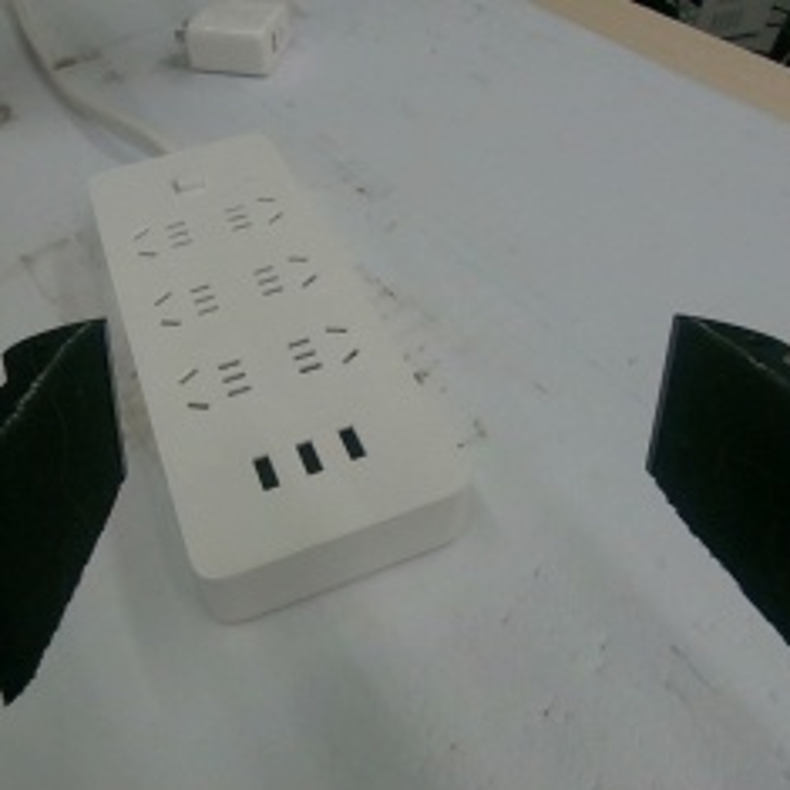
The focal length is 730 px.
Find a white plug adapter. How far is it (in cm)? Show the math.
Pixel: (237, 55)
Edge pixels: (183, 38), (287, 38)
Size in the image = 287 - 183 = 104 px
Actual size ~ 6.2 cm
Depth = focal length * actual size / size in the image = 730 * 6.2 / 104 = 43.5 cm
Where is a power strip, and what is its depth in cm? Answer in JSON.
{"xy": [310, 458], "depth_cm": 22.2}
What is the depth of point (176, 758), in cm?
19.8
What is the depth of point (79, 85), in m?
0.445
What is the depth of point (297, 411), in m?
0.235
